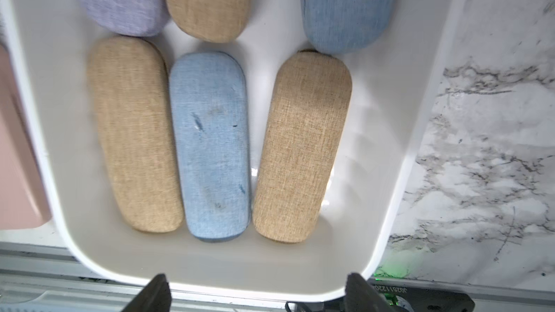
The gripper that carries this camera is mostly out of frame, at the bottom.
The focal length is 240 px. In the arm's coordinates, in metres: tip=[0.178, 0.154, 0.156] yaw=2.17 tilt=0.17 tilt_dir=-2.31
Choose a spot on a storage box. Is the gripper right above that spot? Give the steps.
Storage box: pixel (255, 267)
Going straight down, the gripper lands at: (266, 178)
Gap right in the image ≈ -0.008 m
Gap up in the image ≈ -0.070 m
Image right, in the arm's axes = (cos(yaw), sin(yaw)) = (cos(2.17), sin(2.17)) = (-0.564, 0.826)
Image up, in the arm's axes = (-sin(yaw), cos(yaw)) = (-0.826, -0.564)
Move = gap right × image right + gap up × image up = -0.008 × (-0.564, 0.826) + (-0.070) × (-0.826, -0.564) = (0.062, 0.033) m
Target = tip + move = (0.178, 0.154) + (0.062, 0.033) = (0.240, 0.187) m
Length of the move = √(0.062² + 0.033²) = 0.070 m
Lined up (within 0.02 m)? 0.070 ≥ 0.02, so no
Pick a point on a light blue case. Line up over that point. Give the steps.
Light blue case: pixel (208, 99)
Going straight down, the gripper lands at: (266, 178)
Gap right in the image ≈ -0.046 m
Gap up in the image ≈ 0.063 m
Image right, in the arm's axes = (cos(yaw), sin(yaw)) = (cos(2.17), sin(2.17)) = (-0.564, 0.826)
Image up, in the arm's axes = (-sin(yaw), cos(yaw)) = (-0.826, -0.564)
Move = gap right × image right + gap up × image up = -0.046 × (-0.564, 0.826) + 0.063 × (-0.826, -0.564) = (-0.026, -0.074) m
Target = tip + move = (0.178, 0.154) + (-0.026, -0.074) = (0.152, 0.080) m
Length of the move = √((-0.026)² + (-0.074)²) = 0.078 m
Lined up already (within 0.02 m)? 0.078 ≥ 0.02, so no
